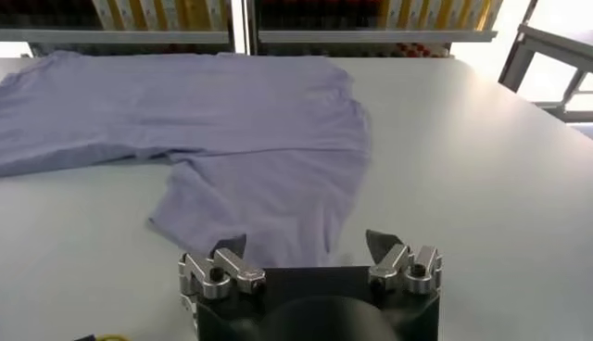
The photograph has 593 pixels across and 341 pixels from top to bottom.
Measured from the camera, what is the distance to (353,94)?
1.569ft

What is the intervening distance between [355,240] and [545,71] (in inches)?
95.28

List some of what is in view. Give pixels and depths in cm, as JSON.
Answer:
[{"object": "sleeve", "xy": [264, 208], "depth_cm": 27.2}]

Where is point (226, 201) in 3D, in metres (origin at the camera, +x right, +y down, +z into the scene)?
(-0.067, 0.025, 0.280)

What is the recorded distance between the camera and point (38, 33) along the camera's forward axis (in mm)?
1002

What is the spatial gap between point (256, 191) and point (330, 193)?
7.0 centimetres

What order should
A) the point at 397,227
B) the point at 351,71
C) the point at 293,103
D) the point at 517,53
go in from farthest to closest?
the point at 517,53, the point at 351,71, the point at 293,103, the point at 397,227

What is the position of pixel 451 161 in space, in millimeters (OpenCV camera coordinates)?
(169, -14, 342)

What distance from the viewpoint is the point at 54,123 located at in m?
0.387

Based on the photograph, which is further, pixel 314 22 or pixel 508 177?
pixel 314 22

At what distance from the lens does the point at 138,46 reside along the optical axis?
4.103 ft

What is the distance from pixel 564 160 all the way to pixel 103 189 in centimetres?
49.4

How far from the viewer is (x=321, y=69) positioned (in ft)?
1.838

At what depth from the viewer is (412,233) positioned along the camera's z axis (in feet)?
0.849

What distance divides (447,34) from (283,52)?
641mm

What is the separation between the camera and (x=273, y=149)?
348 mm

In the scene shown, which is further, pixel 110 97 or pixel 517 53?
pixel 517 53

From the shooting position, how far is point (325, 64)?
577 millimetres
